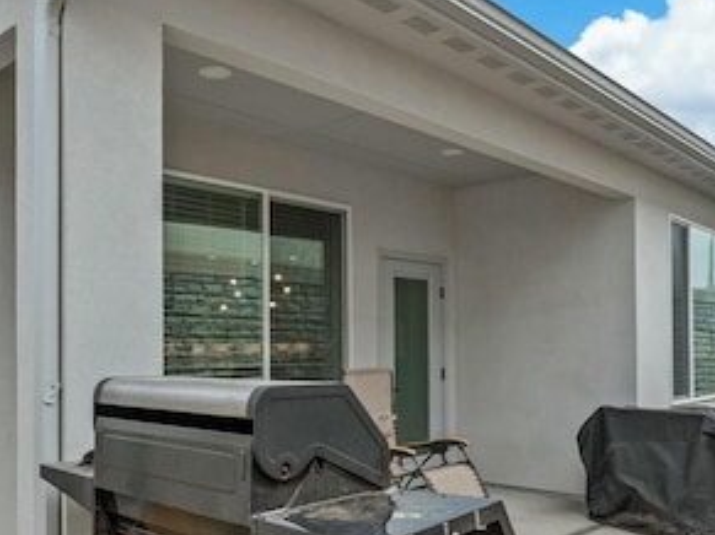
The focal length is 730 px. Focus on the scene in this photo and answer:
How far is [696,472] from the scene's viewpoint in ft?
16.6

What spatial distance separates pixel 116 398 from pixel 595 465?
14.4 ft

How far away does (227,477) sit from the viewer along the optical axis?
5.32 feet

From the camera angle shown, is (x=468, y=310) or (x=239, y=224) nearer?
(x=239, y=224)

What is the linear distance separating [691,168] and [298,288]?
3565 mm

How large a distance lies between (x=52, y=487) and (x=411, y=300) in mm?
4580

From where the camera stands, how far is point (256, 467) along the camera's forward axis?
159cm

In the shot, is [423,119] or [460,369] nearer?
[423,119]

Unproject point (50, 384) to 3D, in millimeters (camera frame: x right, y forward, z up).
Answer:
(-1035, 2346, -391)

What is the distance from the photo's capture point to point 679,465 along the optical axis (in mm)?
5130

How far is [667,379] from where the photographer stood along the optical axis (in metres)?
6.37

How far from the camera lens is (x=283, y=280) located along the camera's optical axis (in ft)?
17.3

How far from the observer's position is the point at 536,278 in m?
6.61

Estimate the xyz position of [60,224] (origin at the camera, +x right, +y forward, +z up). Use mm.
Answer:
(-1014, 2421, 146)

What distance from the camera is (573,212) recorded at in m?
6.47

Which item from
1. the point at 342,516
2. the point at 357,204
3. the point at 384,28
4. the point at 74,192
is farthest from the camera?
the point at 357,204

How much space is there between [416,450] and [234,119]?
2.75 metres

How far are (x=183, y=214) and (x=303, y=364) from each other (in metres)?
1.47

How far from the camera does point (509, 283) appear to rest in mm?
6794

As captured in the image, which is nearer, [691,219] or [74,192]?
[74,192]

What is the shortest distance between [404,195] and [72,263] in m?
4.31

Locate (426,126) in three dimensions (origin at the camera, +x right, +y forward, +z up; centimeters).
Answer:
(37, 427, 79)

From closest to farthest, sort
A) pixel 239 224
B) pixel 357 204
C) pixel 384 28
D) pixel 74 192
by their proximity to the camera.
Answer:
pixel 74 192, pixel 384 28, pixel 239 224, pixel 357 204
